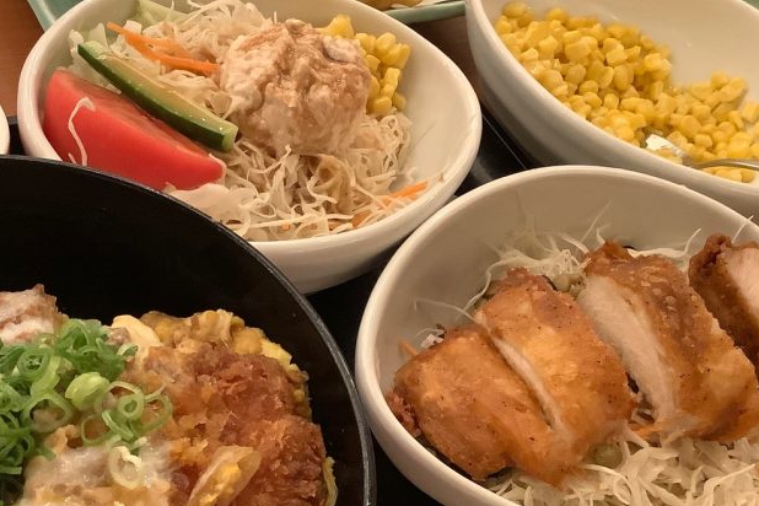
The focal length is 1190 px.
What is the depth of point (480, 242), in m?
0.38
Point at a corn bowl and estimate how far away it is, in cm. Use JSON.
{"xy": [689, 65], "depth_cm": 48.0}
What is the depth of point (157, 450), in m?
0.26
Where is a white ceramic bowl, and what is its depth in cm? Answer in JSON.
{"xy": [308, 3], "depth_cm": 42.3}
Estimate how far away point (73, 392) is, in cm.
26.0
